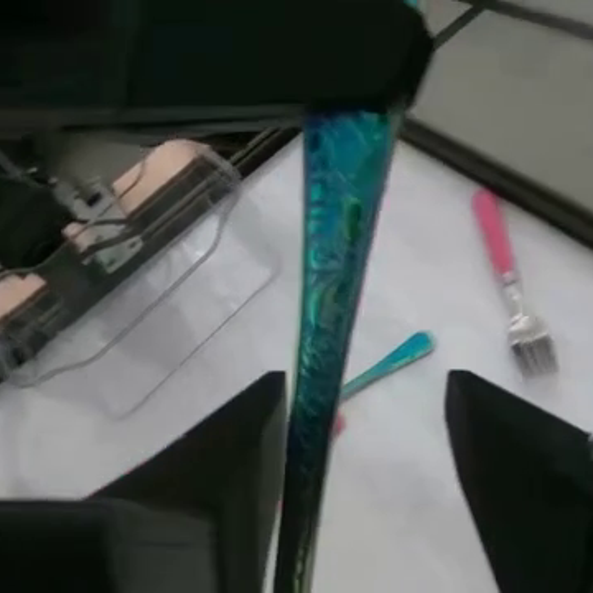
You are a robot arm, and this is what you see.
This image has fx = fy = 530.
> Tell me the sideways distance I'd have to cover to line up with the fork at x=529, y=335. Use a full sentence.
Laterally, the fork at x=529, y=335 lies away from the gripper tips by 14.6 cm to the right.
> From the tips of the fingers, how far forward along the approach axis is the fork at x=529, y=335? Use a full sentence.
The remaining forward travel before the fingers are even with the fork at x=529, y=335 is 25.7 cm.
